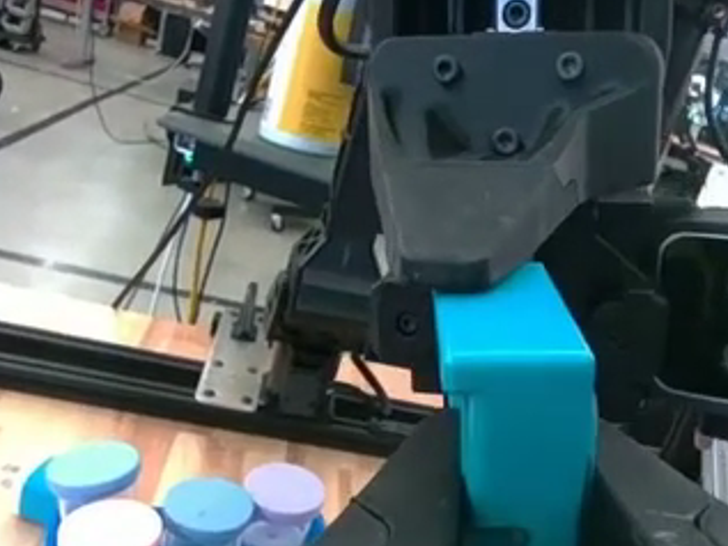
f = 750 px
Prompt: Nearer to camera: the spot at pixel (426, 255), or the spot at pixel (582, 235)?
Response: spot at pixel (426, 255)

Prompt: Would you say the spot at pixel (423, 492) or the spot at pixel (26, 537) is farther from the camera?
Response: spot at pixel (26, 537)

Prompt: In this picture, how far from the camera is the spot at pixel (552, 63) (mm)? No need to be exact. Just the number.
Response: 139

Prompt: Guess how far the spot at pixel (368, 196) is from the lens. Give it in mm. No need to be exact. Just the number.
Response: 558

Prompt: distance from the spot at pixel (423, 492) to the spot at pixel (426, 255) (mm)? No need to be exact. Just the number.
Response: 35

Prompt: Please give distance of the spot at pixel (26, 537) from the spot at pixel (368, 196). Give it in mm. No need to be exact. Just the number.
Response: 315

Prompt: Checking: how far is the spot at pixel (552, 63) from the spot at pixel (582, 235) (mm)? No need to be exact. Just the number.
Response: 43

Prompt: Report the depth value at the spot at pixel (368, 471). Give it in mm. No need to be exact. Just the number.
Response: 612

